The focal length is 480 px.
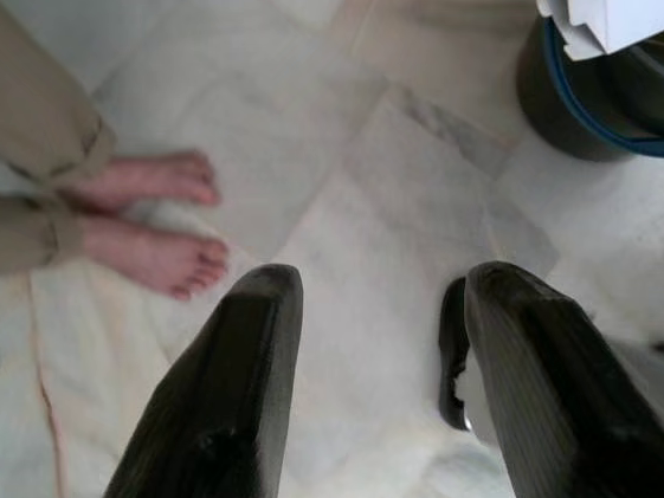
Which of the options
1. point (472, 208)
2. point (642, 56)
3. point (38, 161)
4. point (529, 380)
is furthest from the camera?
point (472, 208)

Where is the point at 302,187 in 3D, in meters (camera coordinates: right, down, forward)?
(-0.042, -0.090, 0.706)

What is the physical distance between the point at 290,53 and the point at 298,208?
0.24 meters

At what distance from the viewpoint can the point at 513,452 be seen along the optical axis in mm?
81

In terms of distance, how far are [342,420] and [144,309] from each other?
0.33 meters

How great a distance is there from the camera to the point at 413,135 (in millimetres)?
687

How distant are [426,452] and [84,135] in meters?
0.58

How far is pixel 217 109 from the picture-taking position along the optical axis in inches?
29.48

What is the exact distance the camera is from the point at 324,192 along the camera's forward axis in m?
0.70

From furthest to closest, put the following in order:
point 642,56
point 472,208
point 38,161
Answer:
point 472,208 → point 38,161 → point 642,56

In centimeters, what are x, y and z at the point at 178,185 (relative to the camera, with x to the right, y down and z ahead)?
(-22.1, -9.3, 70.4)

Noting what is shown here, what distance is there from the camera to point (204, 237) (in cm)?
72.6

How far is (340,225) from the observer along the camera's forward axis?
0.69 meters

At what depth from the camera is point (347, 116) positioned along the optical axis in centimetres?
70.5

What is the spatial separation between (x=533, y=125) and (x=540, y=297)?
67.5 centimetres

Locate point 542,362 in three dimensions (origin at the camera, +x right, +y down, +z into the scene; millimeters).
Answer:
(29, 16, 66)

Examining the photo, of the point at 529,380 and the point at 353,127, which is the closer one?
the point at 529,380

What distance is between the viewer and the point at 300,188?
2.316ft

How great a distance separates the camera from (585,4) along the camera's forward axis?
14.10 inches

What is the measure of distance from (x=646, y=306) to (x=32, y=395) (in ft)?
2.93

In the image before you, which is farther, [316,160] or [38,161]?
[316,160]

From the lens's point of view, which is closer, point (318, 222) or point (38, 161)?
point (38, 161)

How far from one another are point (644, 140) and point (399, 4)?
15.97 inches
